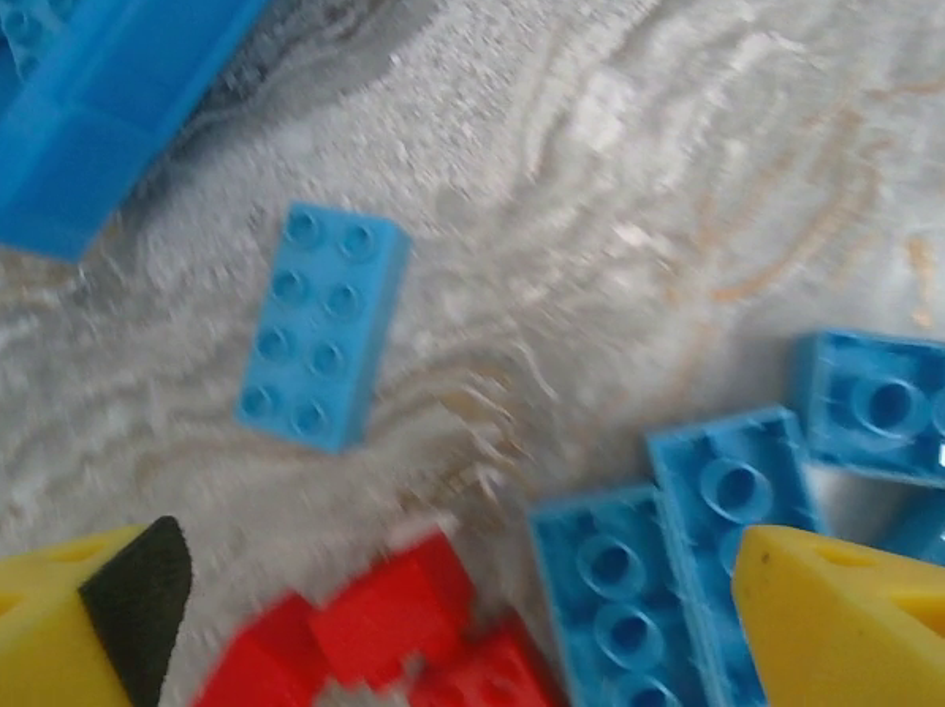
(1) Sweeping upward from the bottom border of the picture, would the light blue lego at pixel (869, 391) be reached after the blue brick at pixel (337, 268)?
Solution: no
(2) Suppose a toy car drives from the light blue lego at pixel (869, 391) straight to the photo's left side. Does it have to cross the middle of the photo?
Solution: yes
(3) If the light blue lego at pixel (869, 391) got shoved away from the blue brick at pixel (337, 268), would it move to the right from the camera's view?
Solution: yes
